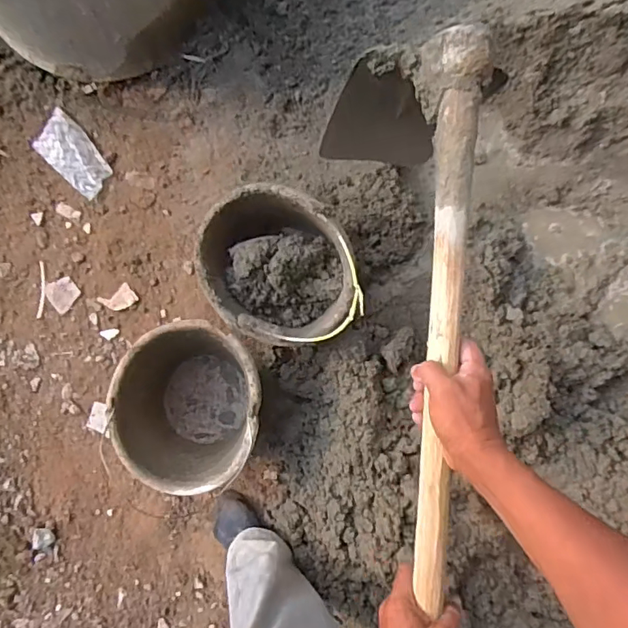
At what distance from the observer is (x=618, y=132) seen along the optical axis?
0.950 meters

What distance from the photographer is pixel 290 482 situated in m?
1.005

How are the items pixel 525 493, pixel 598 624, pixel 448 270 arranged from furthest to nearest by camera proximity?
1. pixel 448 270
2. pixel 525 493
3. pixel 598 624

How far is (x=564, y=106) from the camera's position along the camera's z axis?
37.24 inches

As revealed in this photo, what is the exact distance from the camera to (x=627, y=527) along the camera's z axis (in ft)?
2.903

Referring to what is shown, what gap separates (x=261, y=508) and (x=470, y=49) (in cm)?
85.4

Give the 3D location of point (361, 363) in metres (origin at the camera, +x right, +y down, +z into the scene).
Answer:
(0.087, 0.094, 0.927)

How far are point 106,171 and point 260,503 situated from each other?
778mm

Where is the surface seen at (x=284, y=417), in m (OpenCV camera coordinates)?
(-0.062, 0.217, 1.042)

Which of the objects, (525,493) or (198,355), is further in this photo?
(198,355)

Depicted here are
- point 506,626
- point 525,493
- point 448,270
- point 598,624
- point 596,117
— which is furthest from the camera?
point 596,117

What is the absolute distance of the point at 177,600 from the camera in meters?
1.038

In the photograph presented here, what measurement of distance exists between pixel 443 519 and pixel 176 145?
931mm

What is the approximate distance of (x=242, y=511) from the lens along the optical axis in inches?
38.86

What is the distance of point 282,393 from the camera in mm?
1045

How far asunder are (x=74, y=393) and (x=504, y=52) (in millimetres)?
1078

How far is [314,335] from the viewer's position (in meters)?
0.870

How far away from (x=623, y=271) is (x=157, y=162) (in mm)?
972

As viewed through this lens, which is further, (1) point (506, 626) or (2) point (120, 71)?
(2) point (120, 71)

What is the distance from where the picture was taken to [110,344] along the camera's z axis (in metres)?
1.087

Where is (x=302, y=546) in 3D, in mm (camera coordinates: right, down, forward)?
(-22, 453, 955)

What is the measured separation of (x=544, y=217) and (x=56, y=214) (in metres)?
1.033
